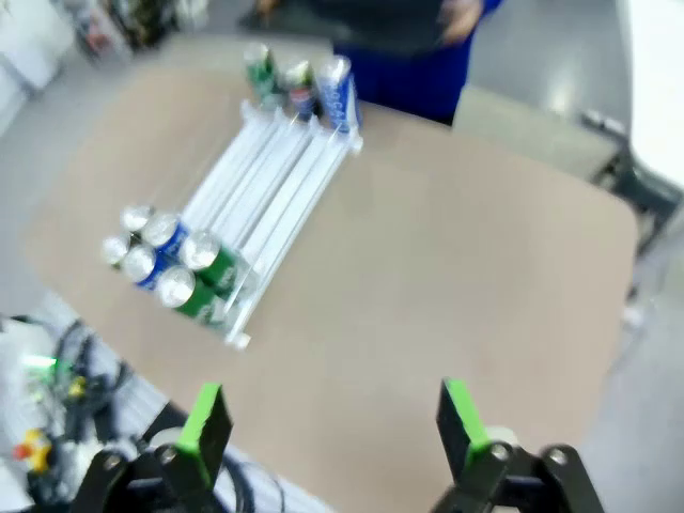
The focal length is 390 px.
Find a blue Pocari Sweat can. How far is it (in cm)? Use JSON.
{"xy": [336, 86], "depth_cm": 53.2}
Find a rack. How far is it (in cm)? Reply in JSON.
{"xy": [260, 192], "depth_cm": 61.6}
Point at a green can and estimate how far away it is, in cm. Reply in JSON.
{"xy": [182, 293], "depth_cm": 41.5}
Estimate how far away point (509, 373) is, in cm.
45.9
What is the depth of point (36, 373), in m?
0.668
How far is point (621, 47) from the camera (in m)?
1.775
